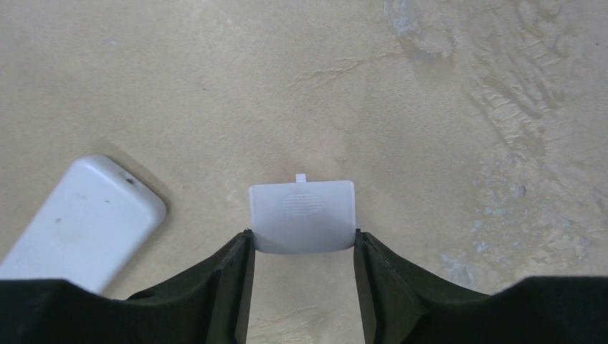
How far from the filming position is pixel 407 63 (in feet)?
0.54

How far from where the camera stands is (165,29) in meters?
0.16

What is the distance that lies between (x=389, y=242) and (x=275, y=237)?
0.274 ft

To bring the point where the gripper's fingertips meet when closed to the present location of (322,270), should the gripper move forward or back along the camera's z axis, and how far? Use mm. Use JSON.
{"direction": "forward", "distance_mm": 49}

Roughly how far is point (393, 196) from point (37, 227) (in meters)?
0.20

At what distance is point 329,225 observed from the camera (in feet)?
0.46

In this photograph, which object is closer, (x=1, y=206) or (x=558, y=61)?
(x=558, y=61)

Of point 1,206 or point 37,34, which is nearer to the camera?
point 37,34

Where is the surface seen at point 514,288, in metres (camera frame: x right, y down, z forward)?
(0.025, 0.013, 0.037)

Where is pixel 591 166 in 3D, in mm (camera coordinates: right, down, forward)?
(165, -6, 180)

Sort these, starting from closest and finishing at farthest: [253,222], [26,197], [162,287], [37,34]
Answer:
[162,287], [253,222], [37,34], [26,197]

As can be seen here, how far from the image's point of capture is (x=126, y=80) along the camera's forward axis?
0.550 ft

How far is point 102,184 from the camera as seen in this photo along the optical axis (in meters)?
0.16

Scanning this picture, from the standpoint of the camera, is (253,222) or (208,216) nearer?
(253,222)

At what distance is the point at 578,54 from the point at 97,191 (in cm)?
26.7

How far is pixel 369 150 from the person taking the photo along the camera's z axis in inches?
7.00

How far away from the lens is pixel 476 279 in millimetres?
199

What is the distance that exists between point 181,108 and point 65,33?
0.07 m

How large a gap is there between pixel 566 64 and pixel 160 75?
0.718ft

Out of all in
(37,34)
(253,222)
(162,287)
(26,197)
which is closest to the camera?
(162,287)

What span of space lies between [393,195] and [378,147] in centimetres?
3.0

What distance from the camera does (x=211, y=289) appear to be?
0.251 feet

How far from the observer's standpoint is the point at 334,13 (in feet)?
0.52

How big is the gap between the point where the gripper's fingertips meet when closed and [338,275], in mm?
65

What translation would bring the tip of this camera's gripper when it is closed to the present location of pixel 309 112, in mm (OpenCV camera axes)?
(2, -62, 24)

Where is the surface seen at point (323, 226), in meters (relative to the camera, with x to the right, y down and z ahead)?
(0.006, 0.022, 0.140)

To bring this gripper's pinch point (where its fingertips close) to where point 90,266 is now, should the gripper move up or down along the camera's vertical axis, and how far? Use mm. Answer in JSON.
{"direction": "down", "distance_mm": 25}
